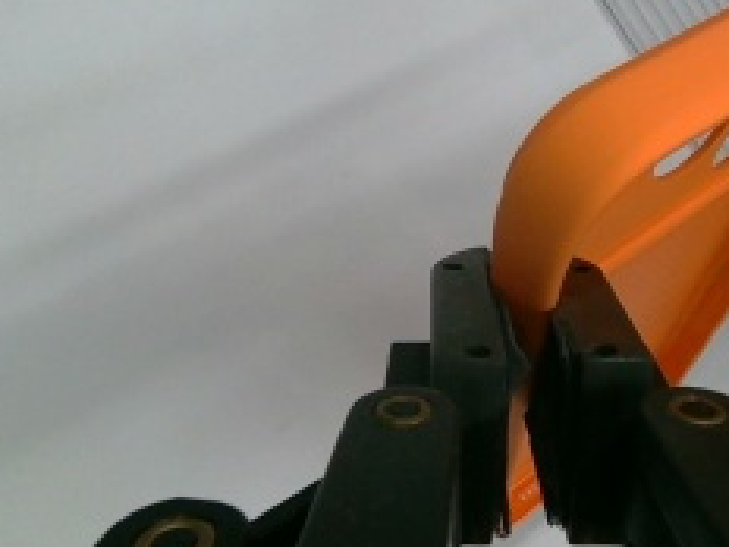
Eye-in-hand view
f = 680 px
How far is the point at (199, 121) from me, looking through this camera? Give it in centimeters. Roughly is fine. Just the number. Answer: 24
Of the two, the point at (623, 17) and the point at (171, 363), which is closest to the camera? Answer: point at (171, 363)
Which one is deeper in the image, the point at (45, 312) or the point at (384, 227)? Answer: point at (384, 227)
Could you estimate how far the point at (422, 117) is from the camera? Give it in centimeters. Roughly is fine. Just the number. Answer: 27
